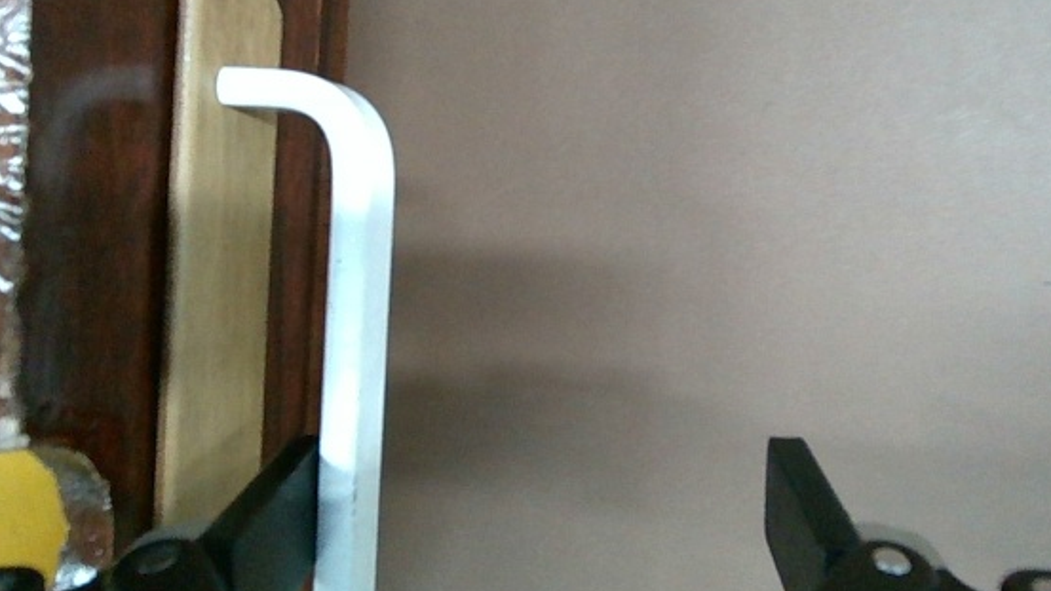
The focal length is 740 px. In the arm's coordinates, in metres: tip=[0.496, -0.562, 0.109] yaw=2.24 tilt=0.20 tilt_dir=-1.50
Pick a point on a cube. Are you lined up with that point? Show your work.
Cube: pixel (19, 512)
Spot straight below the gripper: (621, 367)
Gap right in the picture ≈ -0.080 m
Gap up in the picture ≈ 0.010 m (measured parallel to the ground, though from here the point appears below the landing spot)
Picture right, in the arm's axes = (cos(yaw), sin(yaw)) = (cos(2.24), sin(2.24)) = (-0.620, 0.784)
Picture up, in the arm's axes = (-sin(yaw), cos(yaw)) = (-0.784, -0.620)
Move = gap right × picture right + gap up × picture up = -0.080 × (-0.620, 0.784) + 0.010 × (-0.784, -0.620) = (0.042, -0.069) m
New position = tip + move = (0.496, -0.562) + (0.042, -0.069) = (0.538, -0.631) m
Distance to move = √(0.042² + (-0.069)²) = 0.081 m
Lined up (within 0.02 m)? 0.081 ≥ 0.02, so no
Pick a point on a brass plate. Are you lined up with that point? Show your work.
Brass plate: pixel (219, 249)
Spot straight below the gripper: (621, 367)
Gap right in the picture ≈ -0.060 m
Gap up in the picture ≈ 0.053 m
Picture right, in the arm's axes = (cos(yaw), sin(yaw)) = (cos(2.24), sin(2.24)) = (-0.620, 0.784)
Picture up, in the arm's axes = (-sin(yaw), cos(yaw)) = (-0.784, -0.620)
Move = gap right × picture right + gap up × picture up = -0.060 × (-0.620, 0.784) + 0.053 × (-0.784, -0.620) = (-0.004, -0.080) m
New position = tip + move = (0.496, -0.562) + (-0.004, -0.080) = (0.492, -0.642) m
Distance to move = √((-0.004)² + (-0.080)²) = 0.080 m
Lined up (within 0.02 m)? 0.080 ≥ 0.02, so no
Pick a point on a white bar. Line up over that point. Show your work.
White bar: pixel (356, 362)
Spot straight below the gripper: (621, 367)
Gap right in the picture ≈ -0.029 m
Gap up in the picture ≈ 0.032 m
Picture right, in the arm's axes = (cos(yaw), sin(yaw)) = (cos(2.24), sin(2.24)) = (-0.620, 0.784)
Picture up, in the arm's axes = (-sin(yaw), cos(yaw)) = (-0.784, -0.620)
Move = gap right × picture right + gap up × picture up = -0.029 × (-0.620, 0.784) + 0.032 × (-0.784, -0.620) = (-0.007, -0.043) m
New position = tip + move = (0.496, -0.562) + (-0.007, -0.043) = (0.489, -0.605) m
Distance to move = √((-0.007)² + (-0.043)²) = 0.044 m
Lined up before moving (within 0.02 m)? 0.044 ≥ 0.02, so no
